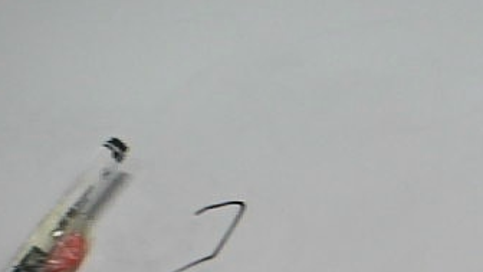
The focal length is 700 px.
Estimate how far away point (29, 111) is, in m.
0.538
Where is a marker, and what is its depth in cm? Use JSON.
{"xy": [55, 249], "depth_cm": 41.0}
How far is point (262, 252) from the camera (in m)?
0.359
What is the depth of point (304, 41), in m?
0.429
